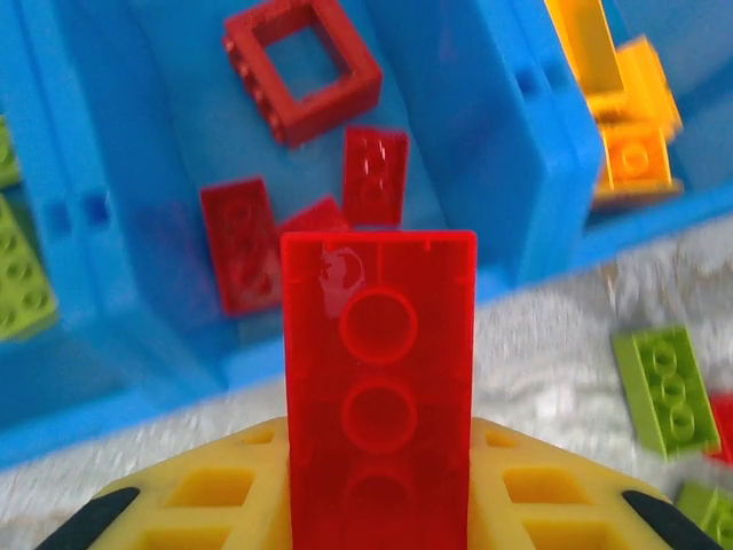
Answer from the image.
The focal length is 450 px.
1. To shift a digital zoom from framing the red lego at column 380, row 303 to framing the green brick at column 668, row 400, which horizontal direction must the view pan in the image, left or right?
right
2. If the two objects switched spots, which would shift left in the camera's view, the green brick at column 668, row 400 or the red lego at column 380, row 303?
the green brick
